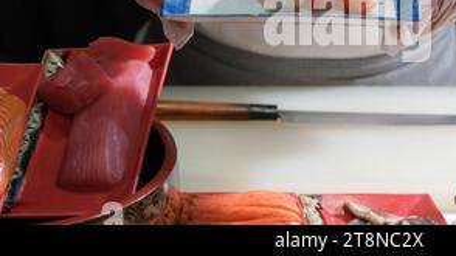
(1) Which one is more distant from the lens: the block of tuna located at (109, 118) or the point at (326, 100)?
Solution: the point at (326, 100)
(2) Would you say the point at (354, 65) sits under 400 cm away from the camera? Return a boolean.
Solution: true
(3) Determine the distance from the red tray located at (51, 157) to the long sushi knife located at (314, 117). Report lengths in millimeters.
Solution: 414 mm
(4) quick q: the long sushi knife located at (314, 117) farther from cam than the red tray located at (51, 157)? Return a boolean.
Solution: true
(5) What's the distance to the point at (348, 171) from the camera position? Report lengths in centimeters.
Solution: 143.6 cm
